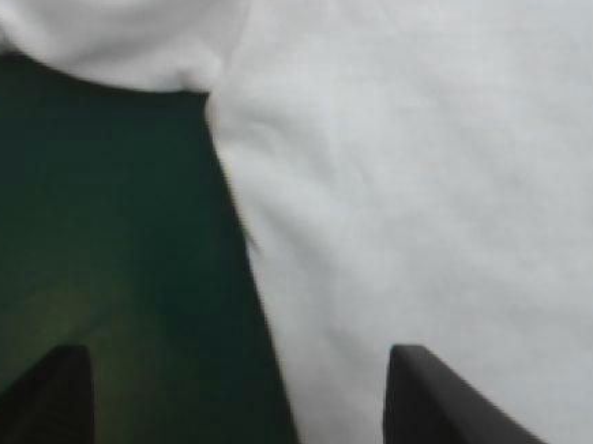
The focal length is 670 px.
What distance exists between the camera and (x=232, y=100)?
0.485ft

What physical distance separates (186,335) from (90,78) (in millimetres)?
63

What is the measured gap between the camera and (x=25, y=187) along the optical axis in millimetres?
154

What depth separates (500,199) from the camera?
0.149 m

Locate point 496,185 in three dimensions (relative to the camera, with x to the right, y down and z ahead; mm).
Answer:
(43, -8, 149)

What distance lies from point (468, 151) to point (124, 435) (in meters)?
0.103

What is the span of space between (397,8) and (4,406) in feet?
0.359

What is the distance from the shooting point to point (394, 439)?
0.115 m

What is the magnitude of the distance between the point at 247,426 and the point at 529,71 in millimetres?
101

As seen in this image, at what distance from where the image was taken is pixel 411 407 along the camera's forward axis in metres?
0.106

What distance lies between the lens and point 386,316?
151 millimetres

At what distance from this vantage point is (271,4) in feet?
0.482

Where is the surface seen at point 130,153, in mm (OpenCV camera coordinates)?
(-38, -16, 152)

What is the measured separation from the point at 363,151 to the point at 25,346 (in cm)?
9.2

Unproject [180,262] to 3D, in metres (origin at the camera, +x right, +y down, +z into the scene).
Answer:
(-0.027, 0.009, 0.155)

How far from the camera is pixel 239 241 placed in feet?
0.506

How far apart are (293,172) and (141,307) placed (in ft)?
0.158

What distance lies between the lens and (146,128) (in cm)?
15.2
